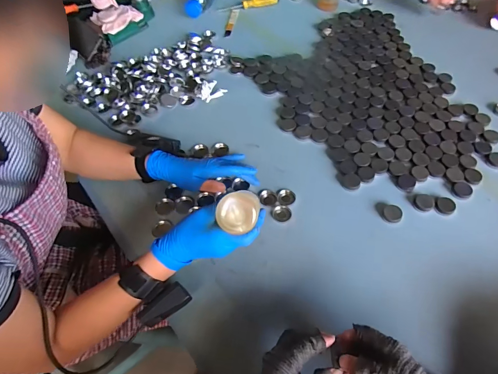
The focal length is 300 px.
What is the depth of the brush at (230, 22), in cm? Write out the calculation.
Edge pixels: (235, 8), (226, 37)
Actual span across the view: about 8.7 cm
Span in the image = sqrt((235 - 226)^2 + (37 - 8)^2) = 30 px
Depth = focal length * actual span / span in the image = 300 * 8.7 / 30 = 87.0 cm
